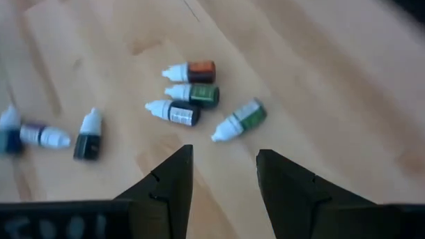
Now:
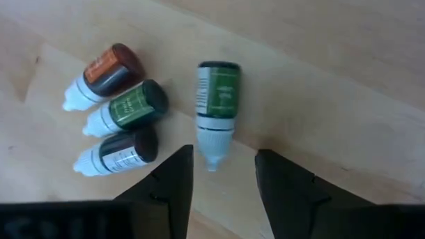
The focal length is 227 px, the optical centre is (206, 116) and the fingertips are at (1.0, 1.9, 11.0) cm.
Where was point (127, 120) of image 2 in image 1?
[196, 98]
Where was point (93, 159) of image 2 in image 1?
[164, 106]
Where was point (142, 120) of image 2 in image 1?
[203, 103]
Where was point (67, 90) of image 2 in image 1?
[173, 66]
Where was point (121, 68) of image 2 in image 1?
[210, 74]
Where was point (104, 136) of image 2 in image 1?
[176, 99]
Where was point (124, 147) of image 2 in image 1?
[187, 108]
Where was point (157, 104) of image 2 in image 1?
[215, 100]
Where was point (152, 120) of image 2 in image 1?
[205, 106]
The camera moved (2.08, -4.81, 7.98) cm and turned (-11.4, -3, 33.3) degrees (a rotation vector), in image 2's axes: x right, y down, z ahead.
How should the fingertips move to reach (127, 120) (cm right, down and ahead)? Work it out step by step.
Same point in image 1: (196, 98)
Lens distortion: small
With the camera's turn undone = (196, 98) rotated by (11.4, 3, -33.3) degrees = (186, 59)
Disparity in y = 59 − 120 = -61 px
Pixels from centre = 59 − 116 = -57 px
Depth = (focal length × move down − pixels from centre × move ahead) ÷ disparity = (227 × (-4.81) − (-57) × 7.98) ÷ (-61) = (-1091.87 − (-454.86)) ÷ (-61) = -637.01 ÷ (-61) = 10.4 cm
Right of the camera = (x − centre x) × depth ÷ focal length = (127 − 206) × 10.4 ÷ 227 = -3.6 cm
Down from the camera = (y − centre y) × depth ÷ focal length = (120 − 116) × 10.4 ÷ 227 = 0.2 cm
Offset = (right, down, depth) − fingertips = (-3.6, 0.2, 10.4) − (1.0, 1.9, 11.0) = (-4.6, -1.7, -0.6) cm
Between the fingers? no
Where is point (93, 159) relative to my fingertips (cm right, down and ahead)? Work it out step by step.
Same point in image 1: (164, 106)
Lens distortion: small
With the camera's turn undone = (164, 106) rotated by (11.4, 3, -33.3) degrees = (163, 85)
Disparity in y = 85 − 159 = -74 px
Pixels from centre = 85 − 116 = -31 px
Depth = (focal length × move down − pixels from centre × move ahead) ÷ disparity = (227 × (-4.81) − (-31) × 7.98) ÷ (-74) = (-1091.87 − (-247.38)) ÷ (-74) = -844.49 ÷ (-74) = 11.4 cm
Right of the camera = (x − centre x) × depth ÷ focal length = (93 − 206) × 11.4 ÷ 227 = -5.7 cm
Down from the camera = (y − centre y) × depth ÷ focal length = (159 − 116) × 11.4 ÷ 227 = 2.2 cm
Offset = (right, down, depth) − fingertips = (-5.7, 2.2, 11.4) − (1.0, 1.9, 11.0) = (-6.7, 0.3, 0.4) cm
Between the fingers? no
